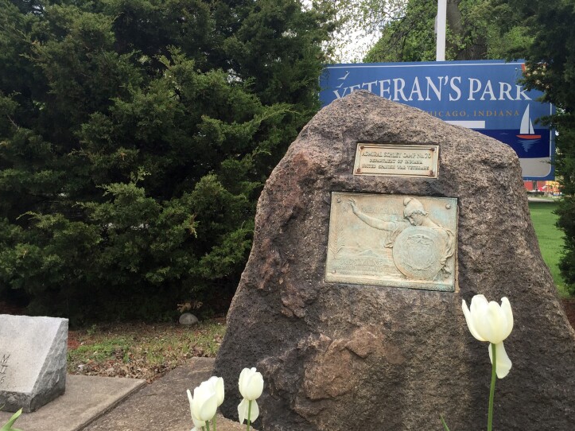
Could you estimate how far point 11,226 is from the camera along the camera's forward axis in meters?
5.49

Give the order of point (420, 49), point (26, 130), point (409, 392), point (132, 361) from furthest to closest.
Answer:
point (420, 49) → point (26, 130) → point (132, 361) → point (409, 392)

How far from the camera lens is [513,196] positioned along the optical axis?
314cm

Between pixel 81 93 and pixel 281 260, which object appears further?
pixel 81 93

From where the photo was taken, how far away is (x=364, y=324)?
3072 mm

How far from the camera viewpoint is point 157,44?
620 centimetres

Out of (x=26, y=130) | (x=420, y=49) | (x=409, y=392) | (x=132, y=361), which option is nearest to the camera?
(x=409, y=392)

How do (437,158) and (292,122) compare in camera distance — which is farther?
(292,122)

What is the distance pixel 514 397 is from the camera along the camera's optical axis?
2.96 metres

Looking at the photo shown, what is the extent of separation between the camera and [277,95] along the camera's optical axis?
6.17 m

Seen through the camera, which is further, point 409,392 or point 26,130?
point 26,130

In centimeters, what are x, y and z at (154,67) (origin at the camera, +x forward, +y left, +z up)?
(632, 153, 170)

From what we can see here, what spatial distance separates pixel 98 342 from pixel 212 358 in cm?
136

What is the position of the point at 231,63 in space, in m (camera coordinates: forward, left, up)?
(6.40, 0.65, 1.78)

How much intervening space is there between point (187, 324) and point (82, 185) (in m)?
1.79

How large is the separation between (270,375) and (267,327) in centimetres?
28

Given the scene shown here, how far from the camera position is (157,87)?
5.33 meters

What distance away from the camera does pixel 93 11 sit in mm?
6185

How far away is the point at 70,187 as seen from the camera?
549 centimetres

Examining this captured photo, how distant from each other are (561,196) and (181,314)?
13.6 feet

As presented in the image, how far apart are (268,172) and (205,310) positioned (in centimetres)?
167

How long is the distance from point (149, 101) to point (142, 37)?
137 cm

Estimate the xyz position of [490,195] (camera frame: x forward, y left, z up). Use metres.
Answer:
(3.14, -1.17, 0.12)
